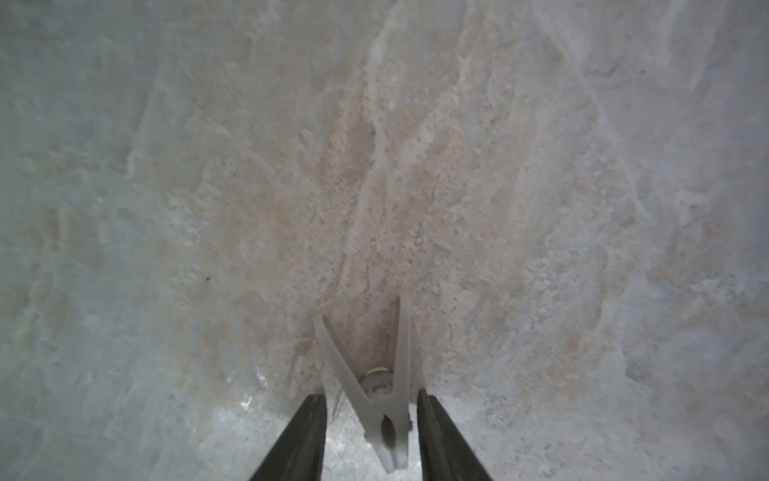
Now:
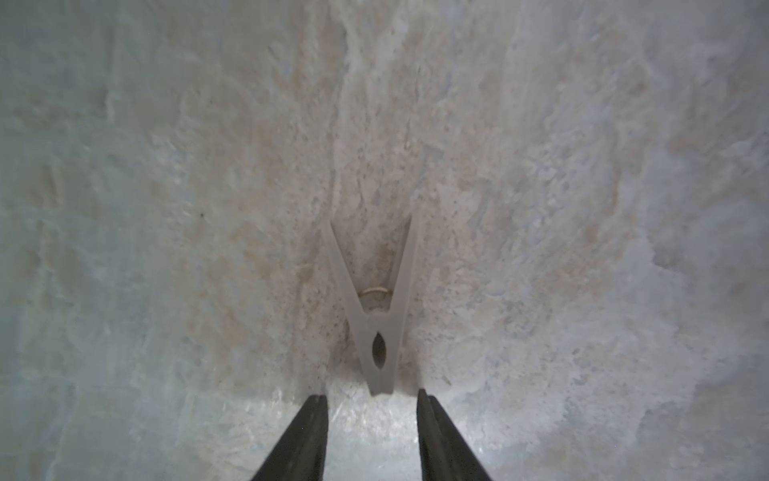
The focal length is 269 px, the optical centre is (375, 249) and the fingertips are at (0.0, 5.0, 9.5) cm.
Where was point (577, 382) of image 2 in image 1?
[546, 475]
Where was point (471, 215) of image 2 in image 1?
[468, 312]
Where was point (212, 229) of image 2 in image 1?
[215, 293]
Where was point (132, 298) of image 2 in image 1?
[122, 350]
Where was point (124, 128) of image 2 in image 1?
[141, 186]
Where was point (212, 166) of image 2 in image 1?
[225, 234]
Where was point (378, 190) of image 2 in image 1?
[384, 279]
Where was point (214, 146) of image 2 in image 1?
[231, 216]
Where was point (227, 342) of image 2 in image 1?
[213, 403]
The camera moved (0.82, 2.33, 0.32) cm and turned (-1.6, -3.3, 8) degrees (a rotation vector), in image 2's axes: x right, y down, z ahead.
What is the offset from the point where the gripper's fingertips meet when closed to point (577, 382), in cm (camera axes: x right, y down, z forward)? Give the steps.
Match in image 1: (546, 475)
Lens distortion: small, but non-square pixels can throw off triangulation
Depth: about 10.0 cm
Right of the camera: about 7.6 cm
Down from the camera: about 4.6 cm
Offset = (right, down, depth) - fingertips = (7.6, 4.6, 10.0) - (0.0, 5.0, 9.5) = (7.6, -0.4, 0.5) cm
Between the fingers? no
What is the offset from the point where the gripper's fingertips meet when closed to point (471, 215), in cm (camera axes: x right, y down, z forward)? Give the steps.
Match in image 1: (468, 312)
Lens distortion: small, but non-square pixels can throw off triangulation
Depth: about 8.9 cm
Right of the camera = (x - centre x) * depth / focal length = (471 - 375) * 8.9 / 269 = 3.2 cm
Down from the camera = (y - centre y) * depth / focal length = (215 - 249) * 8.9 / 269 = -1.1 cm
Offset = (right, down, depth) - fingertips = (3.2, -1.1, 8.9) - (0.0, 5.0, 9.5) = (3.2, -6.1, -0.6) cm
Between the fingers? no
